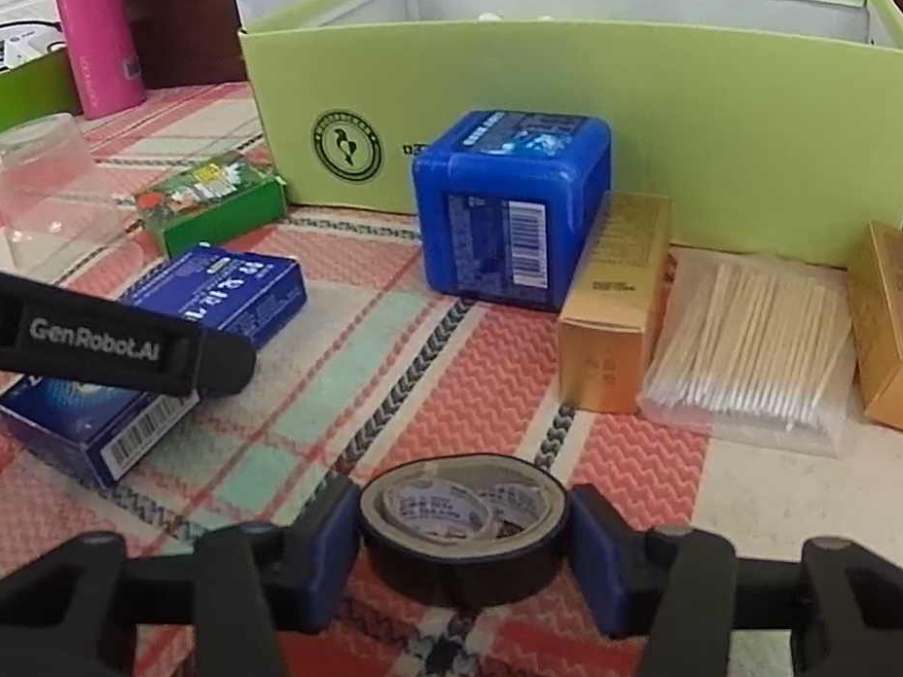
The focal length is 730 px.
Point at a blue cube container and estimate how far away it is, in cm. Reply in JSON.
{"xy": [508, 189], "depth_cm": 22.5}
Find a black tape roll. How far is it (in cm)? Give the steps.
Location: (459, 531)
Edge pixels: (363, 532), (562, 532)
Apparent size = 562 − 363 = 199 px
Actual size ≈ 3.5 cm
Distance from the camera = focal length × actual size ÷ apparent size = 730 × 3.5 ÷ 199 = 12.8 cm
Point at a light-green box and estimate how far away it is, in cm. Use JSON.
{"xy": [762, 92], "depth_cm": 22.2}
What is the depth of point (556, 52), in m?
0.24
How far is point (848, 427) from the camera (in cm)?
18.5
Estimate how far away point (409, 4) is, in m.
0.41
